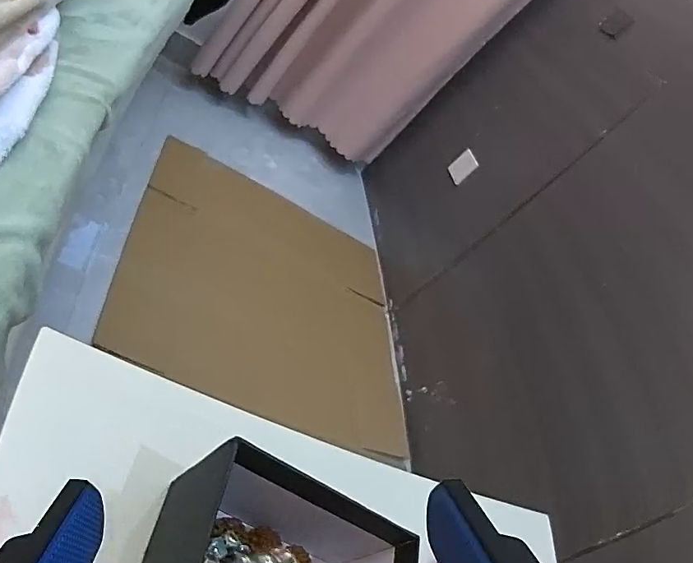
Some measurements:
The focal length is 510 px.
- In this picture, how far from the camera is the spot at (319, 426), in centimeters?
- about 91.5cm
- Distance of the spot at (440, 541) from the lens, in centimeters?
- about 10.0cm
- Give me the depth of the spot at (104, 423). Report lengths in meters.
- about 0.198m
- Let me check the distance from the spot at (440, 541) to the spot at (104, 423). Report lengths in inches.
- about 6.4in
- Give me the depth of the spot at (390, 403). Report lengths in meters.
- about 1.104m
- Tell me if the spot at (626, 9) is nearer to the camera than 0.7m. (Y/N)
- N
